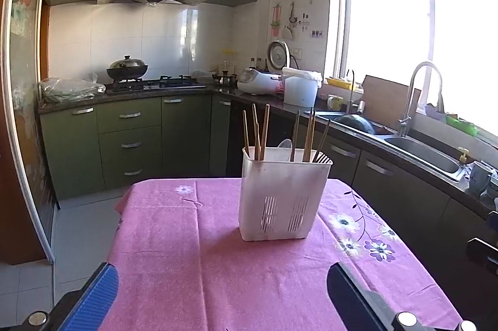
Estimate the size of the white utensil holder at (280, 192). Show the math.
Actual size ≈ 16.2 cm
Edges: (281, 238), (288, 148)
Size in the image = √((288 − 281)² + (238 − 148)²) = 90 px
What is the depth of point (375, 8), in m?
1.12
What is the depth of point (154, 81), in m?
1.91
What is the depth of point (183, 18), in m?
1.91
